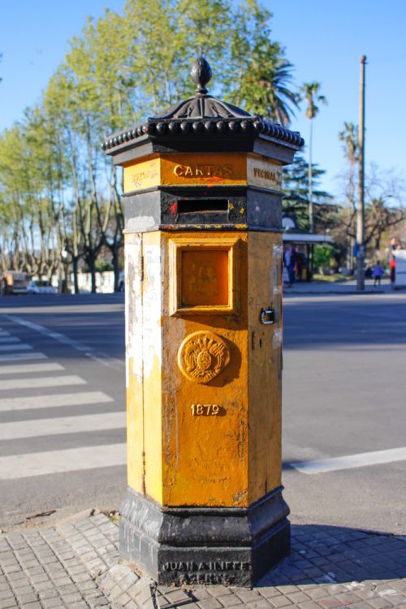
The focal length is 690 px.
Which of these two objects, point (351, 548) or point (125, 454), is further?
point (125, 454)

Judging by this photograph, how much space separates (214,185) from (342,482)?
10.3 ft

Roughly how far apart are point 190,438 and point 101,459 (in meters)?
2.84

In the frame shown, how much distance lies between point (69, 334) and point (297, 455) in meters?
9.90

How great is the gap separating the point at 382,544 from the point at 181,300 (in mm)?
2006

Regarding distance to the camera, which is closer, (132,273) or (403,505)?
(132,273)

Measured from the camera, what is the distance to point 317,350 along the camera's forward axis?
12.9 meters

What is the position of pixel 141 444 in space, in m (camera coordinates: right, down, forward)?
(-0.34, 0.79, 3.86)

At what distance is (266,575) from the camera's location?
3729 millimetres

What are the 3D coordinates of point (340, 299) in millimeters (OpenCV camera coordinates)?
(5646, -217, 28156)

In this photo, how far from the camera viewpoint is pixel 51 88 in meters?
41.3

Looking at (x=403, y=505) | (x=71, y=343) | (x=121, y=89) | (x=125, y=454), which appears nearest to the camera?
(x=403, y=505)

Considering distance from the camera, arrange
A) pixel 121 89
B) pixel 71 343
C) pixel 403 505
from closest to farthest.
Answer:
pixel 403 505, pixel 71 343, pixel 121 89

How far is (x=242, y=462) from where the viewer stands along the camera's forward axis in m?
3.68

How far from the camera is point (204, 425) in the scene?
12.0 ft

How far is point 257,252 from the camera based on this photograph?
3.76 m

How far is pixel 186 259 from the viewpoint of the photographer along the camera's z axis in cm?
362

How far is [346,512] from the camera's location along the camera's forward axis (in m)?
4.96

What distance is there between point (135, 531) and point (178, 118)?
227 centimetres

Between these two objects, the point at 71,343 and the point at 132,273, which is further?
the point at 71,343

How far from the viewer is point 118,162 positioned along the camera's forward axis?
13.4 feet

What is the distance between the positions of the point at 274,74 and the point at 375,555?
167 feet

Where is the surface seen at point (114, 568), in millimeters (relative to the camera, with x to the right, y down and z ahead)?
(-485, 1454, 3775)
